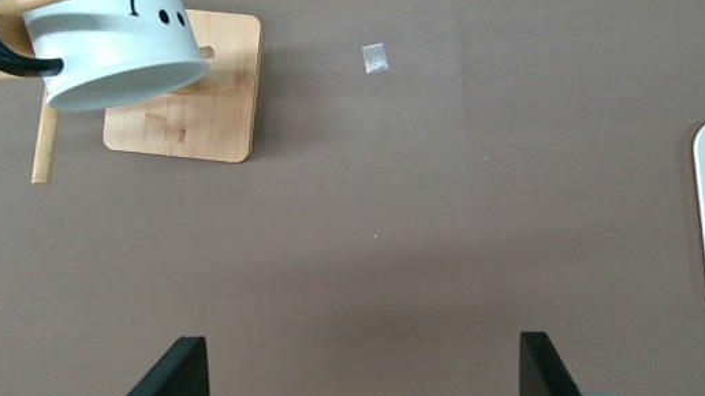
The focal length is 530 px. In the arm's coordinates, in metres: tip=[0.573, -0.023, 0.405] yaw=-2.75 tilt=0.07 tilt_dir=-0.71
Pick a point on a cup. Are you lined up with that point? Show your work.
Cup: at (103, 19)
Spot straight below the gripper: (404, 194)
Gap right in the picture ~ -0.158 m
Gap up in the picture ~ 0.132 m
Picture right, in the arm's axes = (cos(yaw), sin(yaw)) = (cos(-2.75), sin(-2.75)) = (-0.924, -0.382)
Picture up, in the arm's axes = (-sin(yaw), cos(yaw)) = (0.382, -0.924)
Move = gap right * picture right + gap up * picture up = -0.158 * (-0.924, -0.382) + 0.132 * (0.382, -0.924) = (0.196, -0.062) m
Goal = tip + move = (0.573, -0.023) + (0.196, -0.062) = (0.769, -0.085) m
Length of the move = sqrt(0.196**2 + (-0.062)**2) = 0.206 m
Lined up (within 0.02 m)? 0.206 >= 0.02, so no
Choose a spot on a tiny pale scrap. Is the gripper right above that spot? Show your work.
Tiny pale scrap: at (376, 58)
Spot straight below the gripper: (404, 194)
Gap right in the picture ~ -0.028 m
Gap up in the picture ~ 0.148 m
Picture right, in the arm's axes = (cos(yaw), sin(yaw)) = (cos(-2.75), sin(-2.75)) = (-0.924, -0.382)
Picture up, in the arm's axes = (-sin(yaw), cos(yaw)) = (0.382, -0.924)
Move = gap right * picture right + gap up * picture up = -0.028 * (-0.924, -0.382) + 0.148 * (0.382, -0.924) = (0.082, -0.126) m
Goal = tip + move = (0.573, -0.023) + (0.082, -0.126) = (0.655, -0.149) m
Length of the move = sqrt(0.082**2 + (-0.126)**2) = 0.150 m
Lined up (within 0.02 m)? 0.150 >= 0.02, so no
